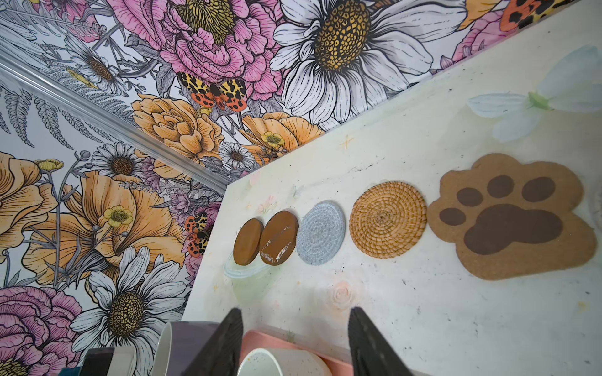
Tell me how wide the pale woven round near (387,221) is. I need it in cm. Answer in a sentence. Edge to edge, the pale woven round near (387,221) spans 10.4 centimetres.
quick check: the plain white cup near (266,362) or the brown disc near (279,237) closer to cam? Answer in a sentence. Measured from the camera, the closer of the plain white cup near (266,362) and the brown disc near (279,237) is the plain white cup.
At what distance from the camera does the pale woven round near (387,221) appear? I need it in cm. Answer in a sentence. In camera coordinates, the pale woven round near (387,221) has a depth of 29.0 centimetres.
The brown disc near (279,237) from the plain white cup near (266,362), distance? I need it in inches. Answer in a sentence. The direct distance between the brown disc near (279,237) and the plain white cup near (266,362) works out to 8.6 inches.
